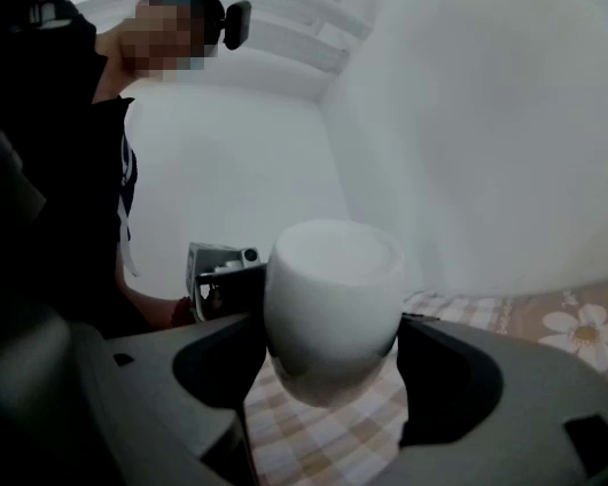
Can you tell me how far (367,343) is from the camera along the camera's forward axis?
62 mm

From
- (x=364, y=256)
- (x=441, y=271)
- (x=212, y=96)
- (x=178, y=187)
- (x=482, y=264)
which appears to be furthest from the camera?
(x=212, y=96)

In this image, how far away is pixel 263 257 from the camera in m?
0.636

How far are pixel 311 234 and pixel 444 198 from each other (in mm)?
523

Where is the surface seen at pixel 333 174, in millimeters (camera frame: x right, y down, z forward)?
(139, -335, 795)

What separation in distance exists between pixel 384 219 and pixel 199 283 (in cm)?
61.8

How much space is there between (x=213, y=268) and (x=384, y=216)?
594 mm

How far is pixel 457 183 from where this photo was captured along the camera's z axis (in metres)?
0.346

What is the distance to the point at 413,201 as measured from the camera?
485 mm

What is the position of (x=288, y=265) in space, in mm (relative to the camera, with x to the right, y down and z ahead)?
(-6, 8, 62)

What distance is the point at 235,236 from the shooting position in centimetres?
61.5

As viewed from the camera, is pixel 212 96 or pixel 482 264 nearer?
pixel 482 264

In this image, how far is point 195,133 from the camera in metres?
0.598

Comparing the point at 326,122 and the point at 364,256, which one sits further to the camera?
the point at 326,122

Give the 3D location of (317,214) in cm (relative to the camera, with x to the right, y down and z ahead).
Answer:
(5.6, -12.1, 73.4)

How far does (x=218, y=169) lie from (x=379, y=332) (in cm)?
74.3

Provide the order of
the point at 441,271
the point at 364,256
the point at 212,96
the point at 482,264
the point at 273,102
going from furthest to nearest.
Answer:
the point at 273,102
the point at 212,96
the point at 441,271
the point at 482,264
the point at 364,256

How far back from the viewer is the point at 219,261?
21.0cm

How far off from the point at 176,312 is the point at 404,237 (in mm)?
638

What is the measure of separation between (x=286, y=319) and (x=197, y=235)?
624 millimetres

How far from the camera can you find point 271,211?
2.199ft

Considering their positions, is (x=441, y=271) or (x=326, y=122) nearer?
(x=441, y=271)

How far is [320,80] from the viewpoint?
0.704 m
